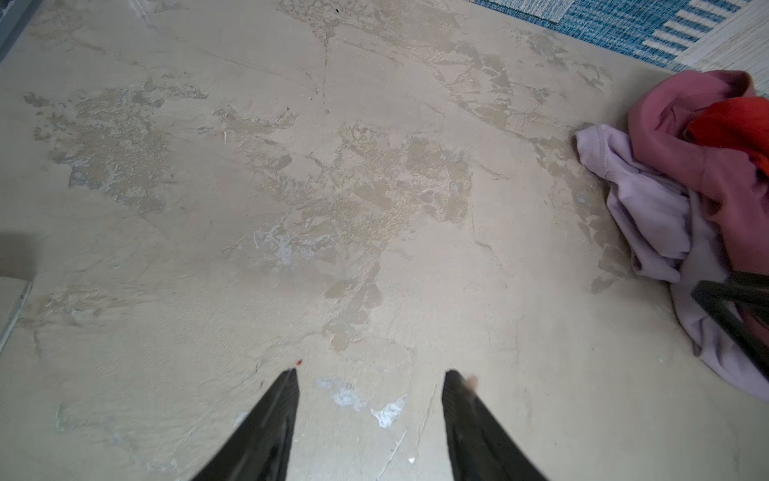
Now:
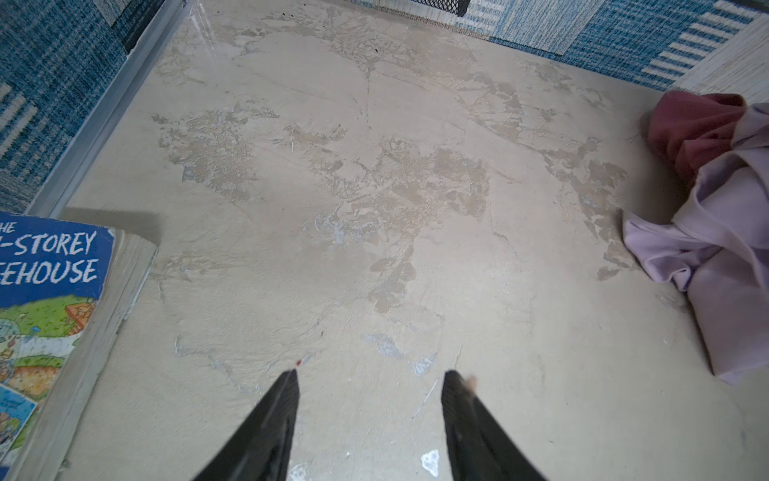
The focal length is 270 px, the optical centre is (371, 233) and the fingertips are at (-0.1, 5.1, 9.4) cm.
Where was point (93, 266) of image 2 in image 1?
out of view
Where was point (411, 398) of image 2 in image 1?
[374, 457]
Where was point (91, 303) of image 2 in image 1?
out of view
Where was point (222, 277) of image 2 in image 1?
[126, 318]
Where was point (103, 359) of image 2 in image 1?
out of view
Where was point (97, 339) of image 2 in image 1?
out of view
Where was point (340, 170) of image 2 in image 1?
[288, 168]
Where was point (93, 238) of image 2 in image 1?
out of view
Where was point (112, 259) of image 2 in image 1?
out of view
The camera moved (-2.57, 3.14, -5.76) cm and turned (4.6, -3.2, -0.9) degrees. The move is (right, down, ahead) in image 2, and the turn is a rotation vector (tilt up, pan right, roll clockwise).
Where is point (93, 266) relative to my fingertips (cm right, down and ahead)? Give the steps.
Match in image 1: out of view, so can't triangulate
Depth by eye ≈ 20.9 cm
Right of the camera = (x - centre x) · depth / focal length = (93 - 371) · 20.9 / 270 = -21.5 cm
Down from the camera = (y - centre y) · depth / focal length = (266 - 233) · 20.9 / 270 = 2.6 cm
From the fingertips = (right, down, depth) - fingertips = (-21.5, 2.6, 20.9) - (-0.1, 5.1, 9.4) = (-21.4, -2.5, 11.5) cm
If I closed now, would that point be between the fingertips? no
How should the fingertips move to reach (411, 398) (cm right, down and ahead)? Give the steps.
Match in image 1: (374, 457)
Lens distortion: small
Corrected for the turn = (374, 457) rotated by (-4.6, 3.2, 0.9) degrees = (386, 497)
Parallax in y = 497 - 398 = 99 px
Pixels from centre = 497 - 233 = 264 px
Depth = (focal length · move down - pixels from centre · move ahead) / parallax = (270 · 3.14 - 264 · (-5.76)) / 99 = (847.8 - (-1520.64)) / 99 = 2368.44 / 99 = 23.9 cm
Right of the camera ≈ 3.6 cm
Down from the camera ≈ 13.7 cm
From the fingertips = (right, down, depth) - fingertips = (3.6, 13.7, 23.9) - (-0.1, 5.1, 9.4) = (3.7, 8.6, 14.5) cm
If I closed now, would that point be between the fingertips? no
